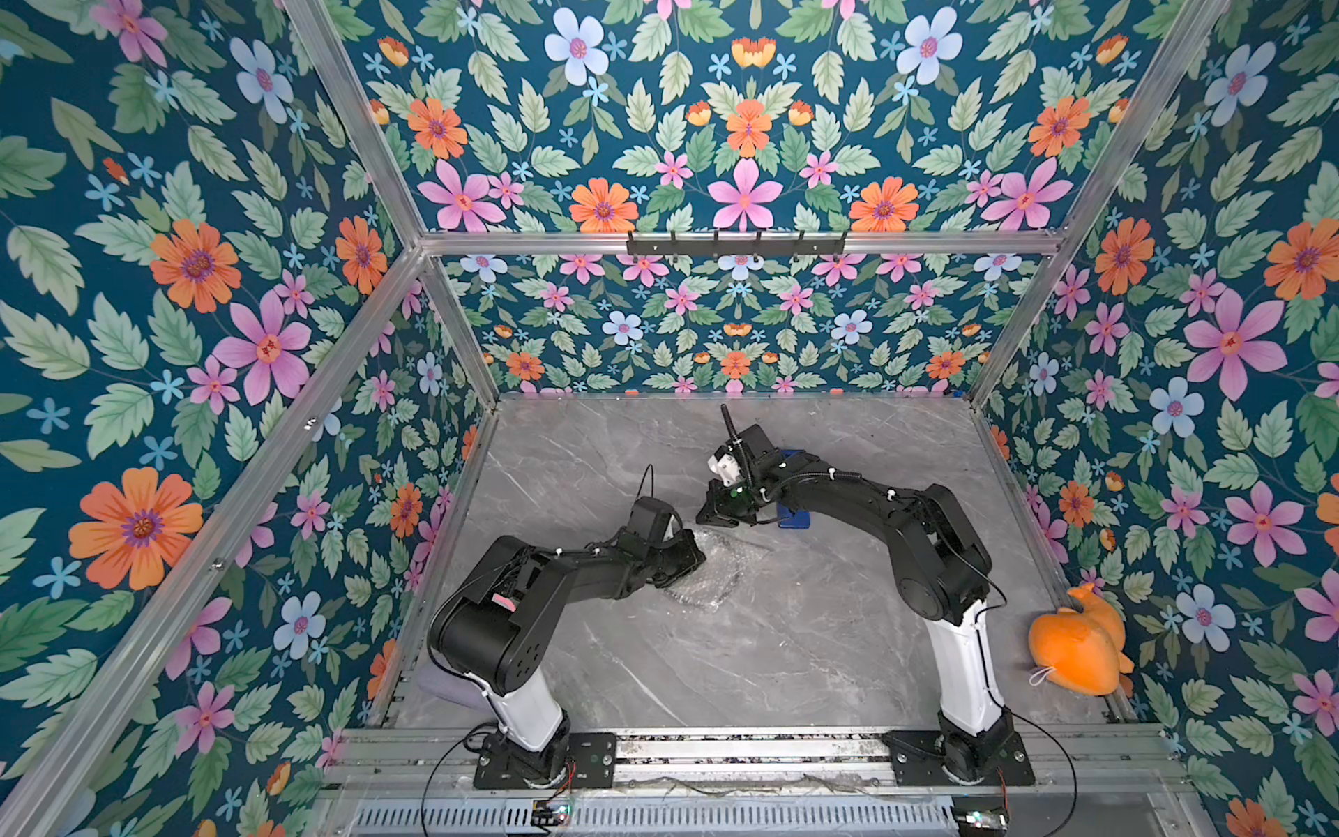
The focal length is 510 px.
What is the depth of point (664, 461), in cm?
110.8
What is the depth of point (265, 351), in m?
0.651
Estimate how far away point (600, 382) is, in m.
1.236
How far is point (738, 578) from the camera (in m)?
0.917
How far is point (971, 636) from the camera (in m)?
0.588
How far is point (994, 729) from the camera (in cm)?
64.4
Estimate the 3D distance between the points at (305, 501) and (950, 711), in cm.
92.1
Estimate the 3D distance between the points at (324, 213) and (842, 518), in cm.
86.1
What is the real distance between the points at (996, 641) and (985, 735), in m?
0.272
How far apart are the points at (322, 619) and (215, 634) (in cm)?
16.6
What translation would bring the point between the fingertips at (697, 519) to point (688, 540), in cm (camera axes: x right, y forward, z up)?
-1.3, -8.8, -2.3
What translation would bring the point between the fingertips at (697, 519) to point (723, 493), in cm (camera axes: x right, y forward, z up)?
4.6, -7.3, 5.5
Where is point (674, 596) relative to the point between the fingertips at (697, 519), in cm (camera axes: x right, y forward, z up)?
-4.0, -5.1, -12.6
